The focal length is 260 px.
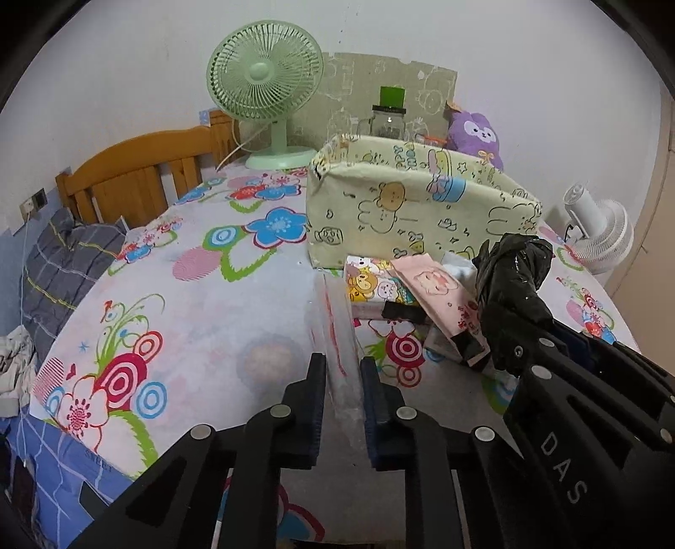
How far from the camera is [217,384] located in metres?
0.144

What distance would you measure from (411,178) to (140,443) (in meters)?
0.247

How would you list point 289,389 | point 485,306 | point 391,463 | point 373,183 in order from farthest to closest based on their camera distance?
1. point 373,183
2. point 485,306
3. point 289,389
4. point 391,463

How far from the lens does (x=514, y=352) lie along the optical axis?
8.8cm

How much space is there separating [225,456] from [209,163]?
0.762 meters

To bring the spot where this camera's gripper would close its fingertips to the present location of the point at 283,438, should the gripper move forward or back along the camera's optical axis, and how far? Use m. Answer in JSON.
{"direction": "back", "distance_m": 0.062}

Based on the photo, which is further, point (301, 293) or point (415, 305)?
point (301, 293)

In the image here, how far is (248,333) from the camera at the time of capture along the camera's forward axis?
0.176 meters

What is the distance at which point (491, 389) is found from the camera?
0.481 ft

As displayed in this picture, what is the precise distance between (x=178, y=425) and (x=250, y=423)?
0.094m

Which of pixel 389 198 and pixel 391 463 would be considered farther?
pixel 389 198

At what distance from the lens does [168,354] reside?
0.155 metres

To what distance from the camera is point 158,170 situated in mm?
596

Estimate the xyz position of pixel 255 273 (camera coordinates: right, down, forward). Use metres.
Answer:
(-0.076, -0.020, 0.225)

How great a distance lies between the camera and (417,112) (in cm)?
51.7

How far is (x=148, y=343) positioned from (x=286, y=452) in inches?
6.44

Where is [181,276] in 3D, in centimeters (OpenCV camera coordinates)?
(-15.4, -1.8, 21.9)

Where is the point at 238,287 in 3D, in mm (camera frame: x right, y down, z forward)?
(-87, -6, 210)

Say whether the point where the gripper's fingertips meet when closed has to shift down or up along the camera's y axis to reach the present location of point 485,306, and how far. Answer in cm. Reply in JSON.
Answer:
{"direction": "up", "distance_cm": 2.9}

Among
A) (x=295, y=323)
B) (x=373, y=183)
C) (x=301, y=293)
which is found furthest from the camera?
(x=301, y=293)

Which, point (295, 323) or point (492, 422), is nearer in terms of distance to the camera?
point (492, 422)

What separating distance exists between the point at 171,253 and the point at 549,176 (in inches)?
38.34

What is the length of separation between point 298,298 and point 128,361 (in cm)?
14.9

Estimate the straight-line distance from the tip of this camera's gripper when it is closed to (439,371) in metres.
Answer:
0.073

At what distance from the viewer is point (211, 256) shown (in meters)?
0.242

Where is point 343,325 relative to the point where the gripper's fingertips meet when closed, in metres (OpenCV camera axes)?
(0.002, -0.018, 0.007)

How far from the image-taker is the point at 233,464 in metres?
0.065
